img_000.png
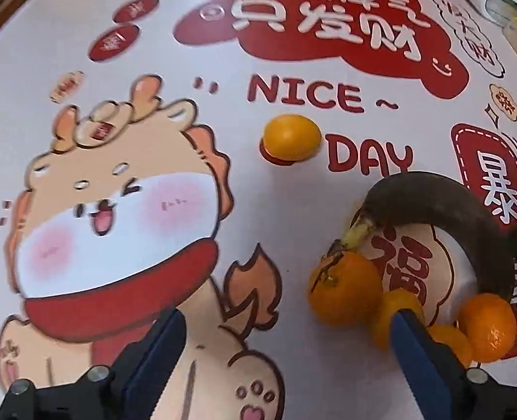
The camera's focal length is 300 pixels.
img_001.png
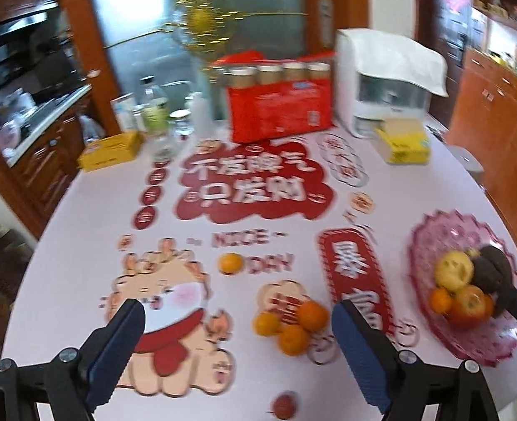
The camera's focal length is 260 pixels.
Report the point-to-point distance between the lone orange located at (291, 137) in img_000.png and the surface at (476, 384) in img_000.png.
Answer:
6.3 inches.
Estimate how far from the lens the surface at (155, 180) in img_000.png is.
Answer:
7.6 inches.
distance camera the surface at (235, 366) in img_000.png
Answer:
6.0 inches.
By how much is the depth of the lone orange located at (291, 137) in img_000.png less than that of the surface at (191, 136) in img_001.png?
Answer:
20.4 inches.
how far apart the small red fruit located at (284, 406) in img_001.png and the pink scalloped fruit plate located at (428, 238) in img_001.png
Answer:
13.1 inches.
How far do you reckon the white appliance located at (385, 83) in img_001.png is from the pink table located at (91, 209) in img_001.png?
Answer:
31.1 inches.
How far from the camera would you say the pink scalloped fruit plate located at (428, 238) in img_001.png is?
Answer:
14.0 inches.
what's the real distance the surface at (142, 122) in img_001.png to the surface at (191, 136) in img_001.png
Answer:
6.1 inches.
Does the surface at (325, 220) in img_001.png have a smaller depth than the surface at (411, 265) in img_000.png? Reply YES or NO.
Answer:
NO.
